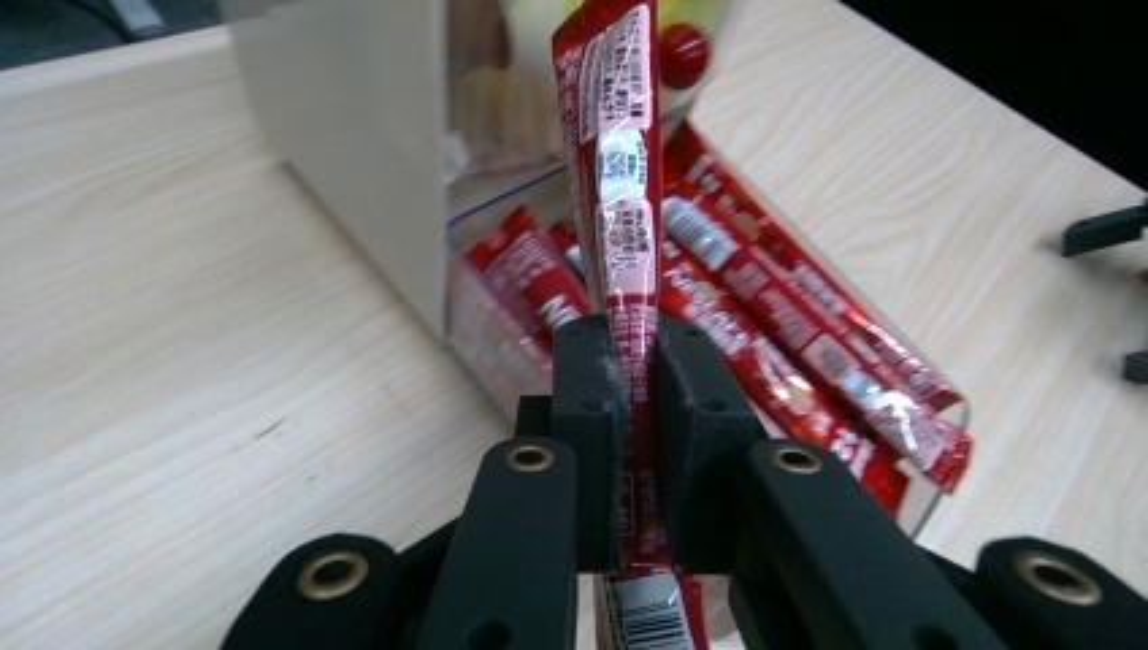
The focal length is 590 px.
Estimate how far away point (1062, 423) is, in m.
0.295
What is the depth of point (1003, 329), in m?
0.327
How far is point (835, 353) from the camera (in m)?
0.208
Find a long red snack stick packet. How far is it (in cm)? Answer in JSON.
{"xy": [694, 166], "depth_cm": 23.9}
